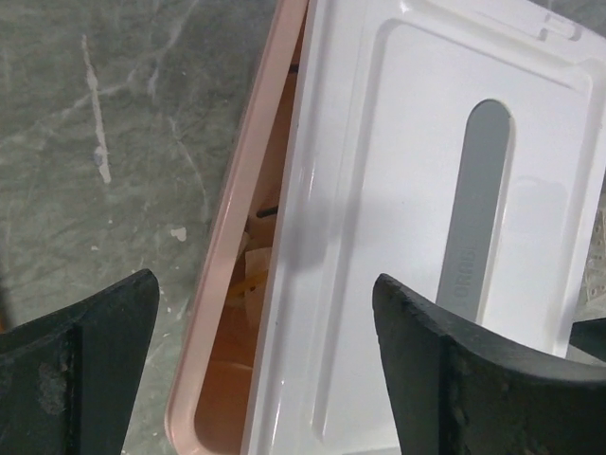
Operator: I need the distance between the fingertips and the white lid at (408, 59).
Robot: 13.3 centimetres
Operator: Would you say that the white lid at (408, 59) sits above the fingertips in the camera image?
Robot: yes
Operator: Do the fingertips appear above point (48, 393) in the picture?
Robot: yes
